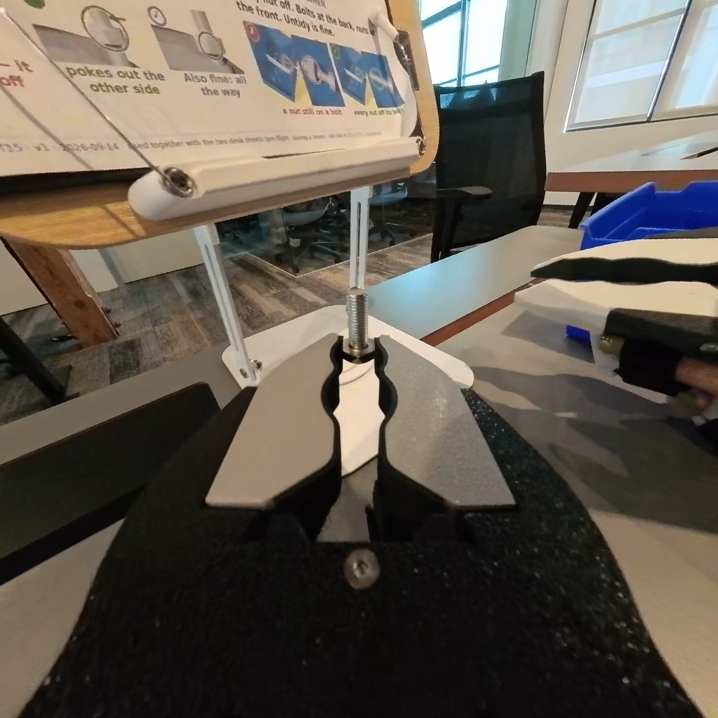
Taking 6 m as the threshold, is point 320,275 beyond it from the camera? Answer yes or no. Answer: no
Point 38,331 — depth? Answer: I'd say 2.19 m.
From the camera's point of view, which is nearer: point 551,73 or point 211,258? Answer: Point 211,258 is in front.
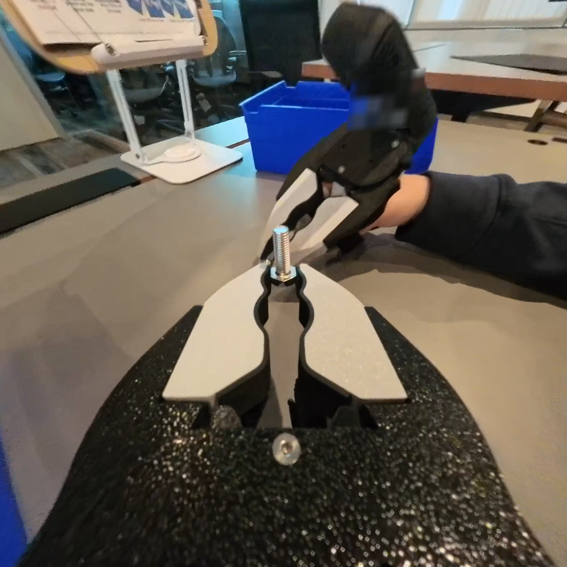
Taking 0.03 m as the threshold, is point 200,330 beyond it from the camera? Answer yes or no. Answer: yes
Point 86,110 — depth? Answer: I'd say 3.17 m.
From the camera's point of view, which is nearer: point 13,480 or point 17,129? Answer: Point 13,480 is in front.
